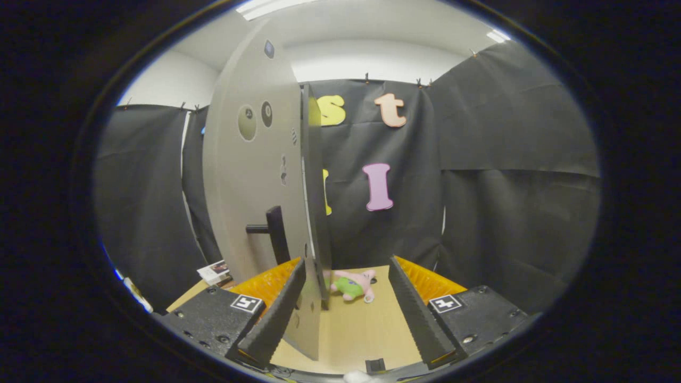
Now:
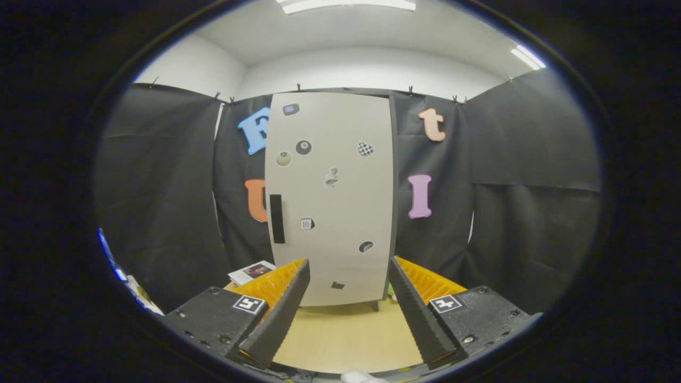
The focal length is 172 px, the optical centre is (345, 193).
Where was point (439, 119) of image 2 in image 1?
[399, 104]
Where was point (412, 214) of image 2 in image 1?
[370, 206]
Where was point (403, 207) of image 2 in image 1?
[361, 199]
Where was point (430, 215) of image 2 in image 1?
[391, 206]
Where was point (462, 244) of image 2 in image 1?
[435, 238]
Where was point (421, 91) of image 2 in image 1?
[378, 77]
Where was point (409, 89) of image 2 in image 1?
[365, 76]
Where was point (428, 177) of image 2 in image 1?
[385, 166]
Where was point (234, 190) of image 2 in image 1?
[202, 193]
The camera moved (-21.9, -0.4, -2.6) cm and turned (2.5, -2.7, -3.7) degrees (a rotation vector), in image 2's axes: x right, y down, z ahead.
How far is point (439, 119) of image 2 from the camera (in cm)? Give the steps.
Same point in image 1: (399, 104)
Lens distortion: too large to triangulate
Depth by eye ≈ 91.6 cm
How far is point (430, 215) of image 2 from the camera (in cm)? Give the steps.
Same point in image 1: (391, 206)
Lens distortion: too large to triangulate
Depth by eye ≈ 96.1 cm
